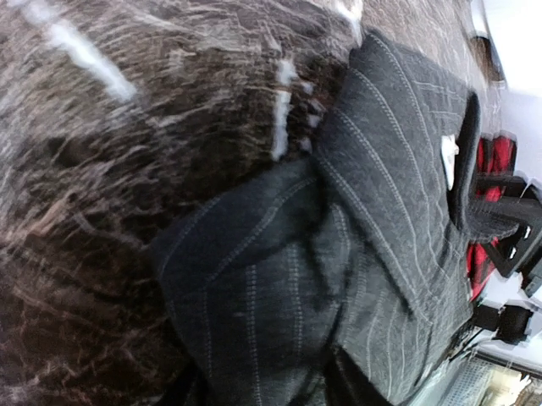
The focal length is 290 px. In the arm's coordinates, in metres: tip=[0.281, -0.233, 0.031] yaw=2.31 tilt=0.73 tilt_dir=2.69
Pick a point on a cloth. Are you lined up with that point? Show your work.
Cloth: at (294, 296)
Going straight down, the gripper lands at: (270, 357)
Gap right in the picture: about -0.006 m (measured parallel to the ground, though from here the point appears right of the landing spot)
Gap up in the picture: about 0.034 m
Picture right, in the arm's axes = (cos(yaw), sin(yaw)) = (cos(2.31), sin(2.31)) = (-0.674, 0.739)
Picture up, in the arm's axes = (-sin(yaw), cos(yaw)) = (-0.739, -0.674)
Move = gap right * picture right + gap up * picture up = -0.006 * (-0.674, 0.739) + 0.034 * (-0.739, -0.674) = (-0.021, -0.027) m
Goal = tip + move = (0.281, -0.233) + (-0.021, -0.027) = (0.260, -0.260) m
Length of the move = sqrt((-0.021)^2 + (-0.027)^2) = 0.034 m
Lined up (within 0.02 m)? 0.034 >= 0.02, so no
